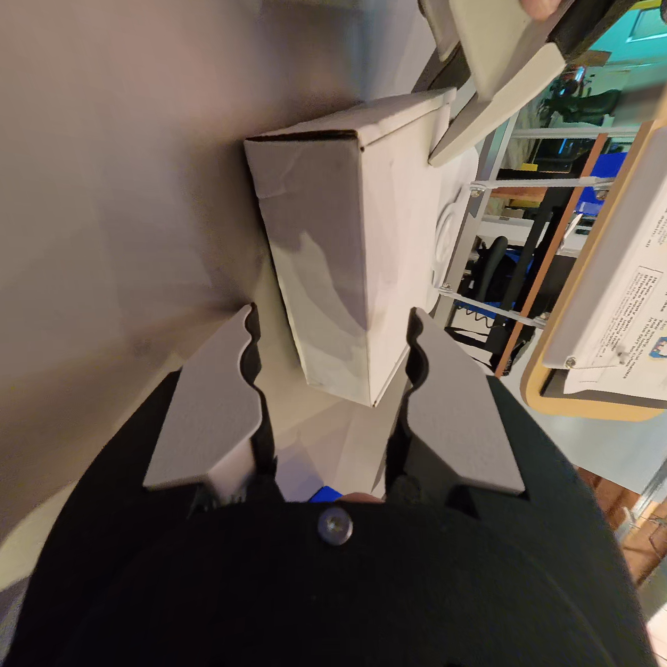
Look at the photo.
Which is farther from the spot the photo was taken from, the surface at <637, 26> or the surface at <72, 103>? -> the surface at <637, 26>
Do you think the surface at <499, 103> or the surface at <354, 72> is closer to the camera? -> the surface at <499, 103>
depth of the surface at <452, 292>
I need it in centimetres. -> 40.1 cm
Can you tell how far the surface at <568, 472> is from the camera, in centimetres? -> 6.2 cm
